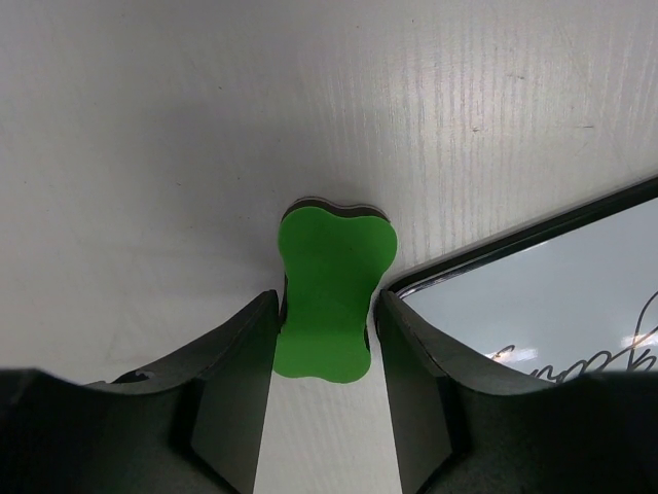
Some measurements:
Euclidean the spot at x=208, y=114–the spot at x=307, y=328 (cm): 8.3
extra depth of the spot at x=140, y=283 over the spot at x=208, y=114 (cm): 2.7
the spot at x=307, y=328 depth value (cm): 15.0
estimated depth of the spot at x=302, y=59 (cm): 12.9
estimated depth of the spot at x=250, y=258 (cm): 15.8
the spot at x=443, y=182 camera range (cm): 14.5
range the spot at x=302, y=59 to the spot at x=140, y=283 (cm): 10.7
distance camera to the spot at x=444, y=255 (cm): 15.6
